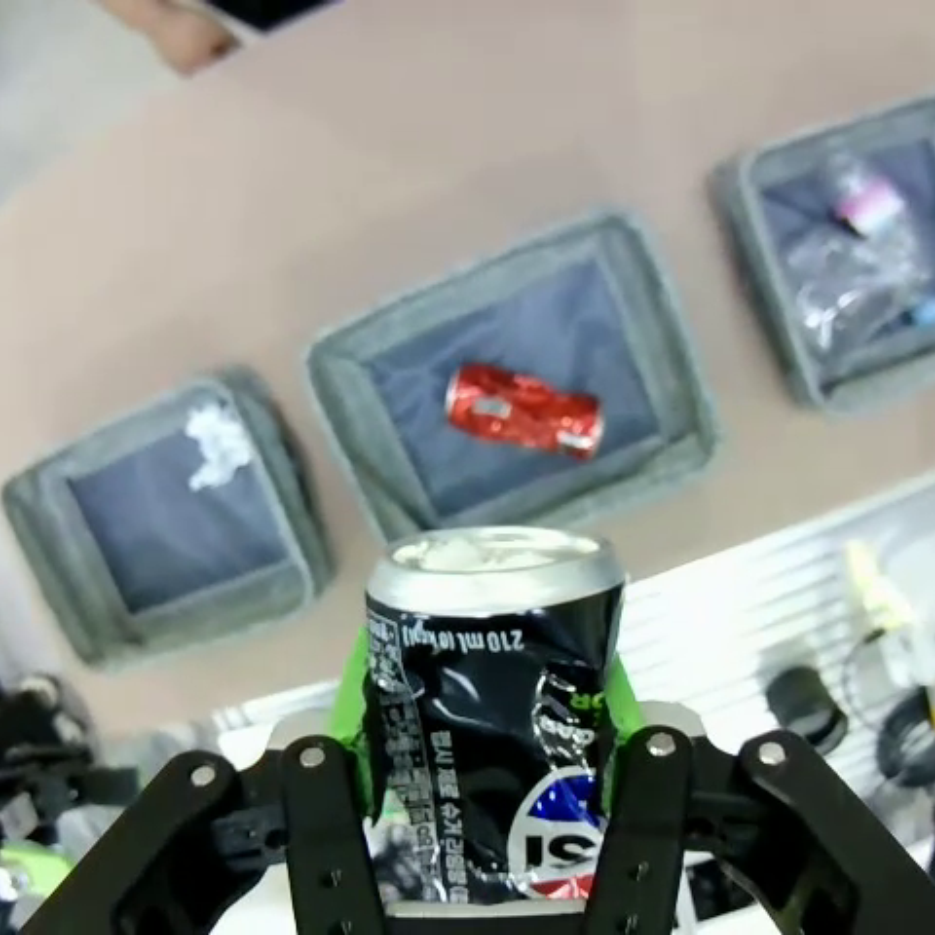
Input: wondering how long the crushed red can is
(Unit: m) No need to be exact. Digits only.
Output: 0.13
